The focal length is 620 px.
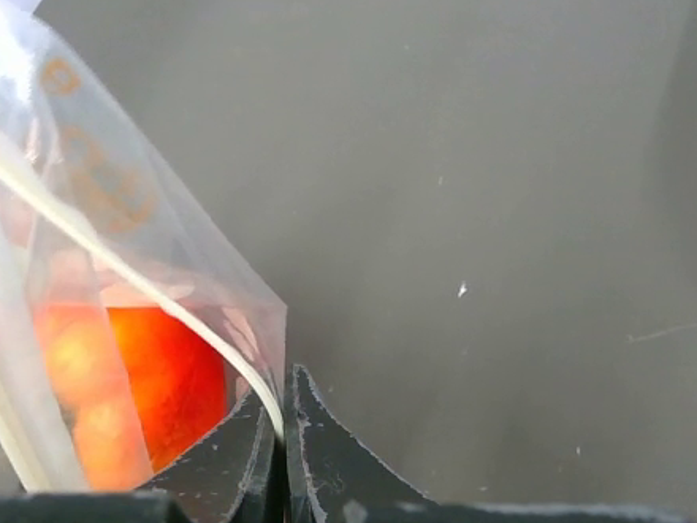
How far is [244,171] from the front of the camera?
14.34 inches

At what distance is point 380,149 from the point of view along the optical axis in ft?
1.06

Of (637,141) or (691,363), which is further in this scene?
(637,141)

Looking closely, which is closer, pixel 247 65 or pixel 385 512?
pixel 385 512

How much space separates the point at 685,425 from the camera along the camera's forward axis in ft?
0.67

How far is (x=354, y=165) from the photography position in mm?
327

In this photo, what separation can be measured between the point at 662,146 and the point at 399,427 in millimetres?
151

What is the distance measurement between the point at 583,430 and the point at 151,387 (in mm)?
151

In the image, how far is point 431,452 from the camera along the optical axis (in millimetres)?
234

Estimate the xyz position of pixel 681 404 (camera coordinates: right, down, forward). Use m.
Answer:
(0.108, 0.047, 0.206)

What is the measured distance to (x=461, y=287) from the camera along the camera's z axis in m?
0.26

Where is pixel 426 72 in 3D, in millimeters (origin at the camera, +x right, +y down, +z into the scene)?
(41, -99, 336)

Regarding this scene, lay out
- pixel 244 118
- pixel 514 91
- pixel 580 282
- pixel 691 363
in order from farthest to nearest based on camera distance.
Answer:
1. pixel 244 118
2. pixel 514 91
3. pixel 580 282
4. pixel 691 363

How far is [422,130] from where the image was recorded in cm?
31.6

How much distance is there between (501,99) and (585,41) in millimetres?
44

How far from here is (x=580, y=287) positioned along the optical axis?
24.1 centimetres

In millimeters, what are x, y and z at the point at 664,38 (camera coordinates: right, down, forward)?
(135, -95, 280)

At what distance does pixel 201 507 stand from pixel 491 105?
0.892 ft

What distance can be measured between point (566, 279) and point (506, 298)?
2.3 centimetres

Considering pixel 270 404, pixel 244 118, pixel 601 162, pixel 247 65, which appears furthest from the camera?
pixel 247 65

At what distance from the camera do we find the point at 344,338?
0.28 metres

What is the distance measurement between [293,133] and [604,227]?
0.18 meters
